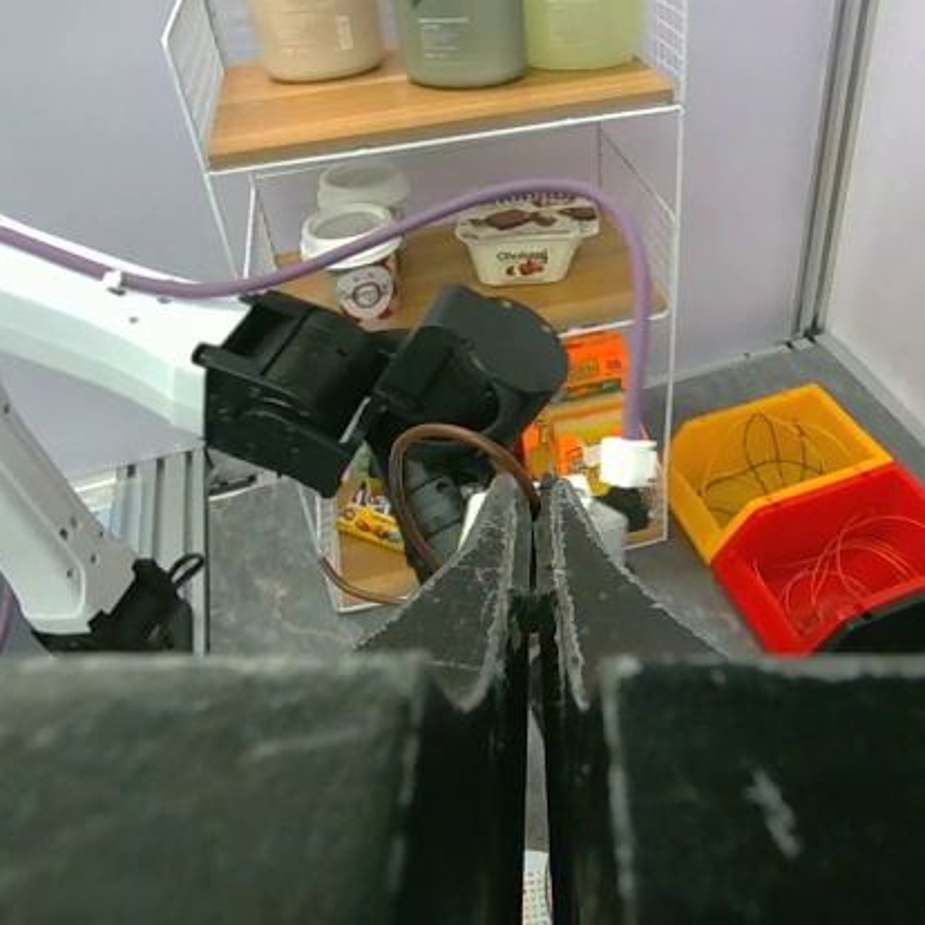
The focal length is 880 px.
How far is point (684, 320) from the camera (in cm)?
102.1
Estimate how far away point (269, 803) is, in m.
0.032
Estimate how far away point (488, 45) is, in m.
0.556
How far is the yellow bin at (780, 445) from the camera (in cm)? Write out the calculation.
True span ≈ 18.4 cm
Edges: (671, 508), (842, 412)
Apparent span = √((842 − 671)² + (508 − 412)²) = 196 px
Distance = focal length × true span ÷ apparent span = 880 × 18.4 ÷ 196 = 82.6 cm
